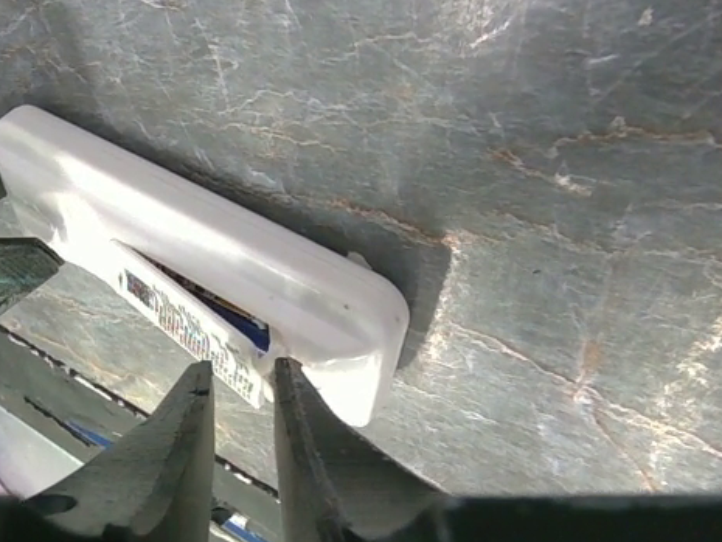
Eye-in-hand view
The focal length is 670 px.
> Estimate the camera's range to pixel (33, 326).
around 31.0 centimeters
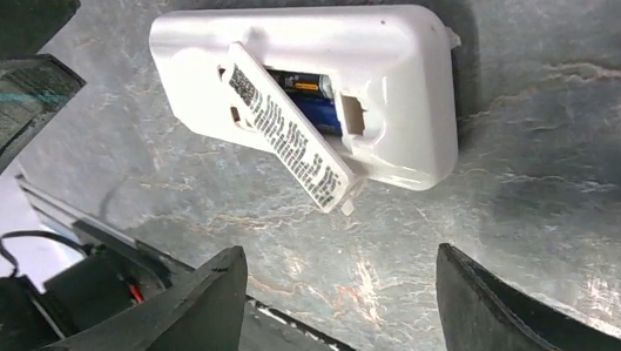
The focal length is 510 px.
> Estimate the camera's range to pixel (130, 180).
around 36.6 centimeters
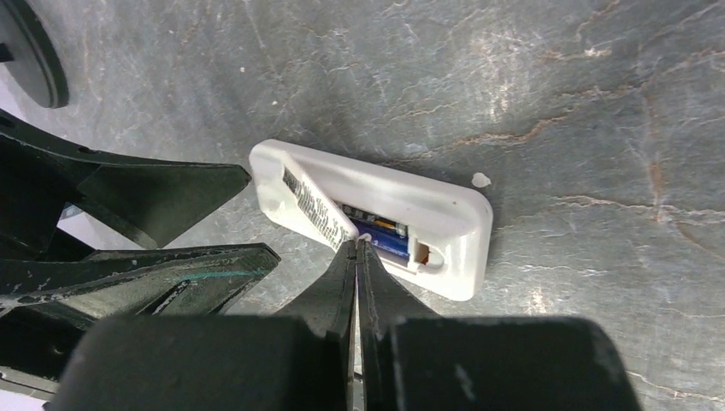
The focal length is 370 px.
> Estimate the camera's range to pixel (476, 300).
around 17.1 centimeters
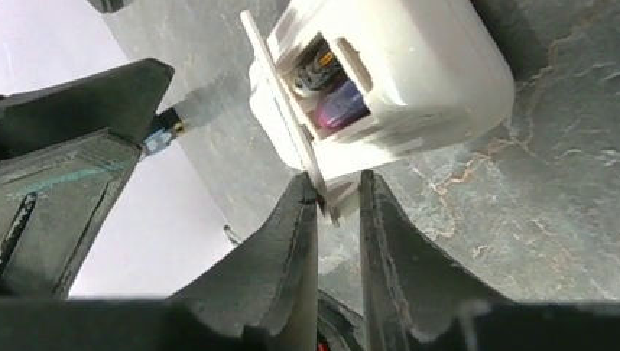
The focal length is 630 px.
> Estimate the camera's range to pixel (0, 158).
around 28.9 centimeters
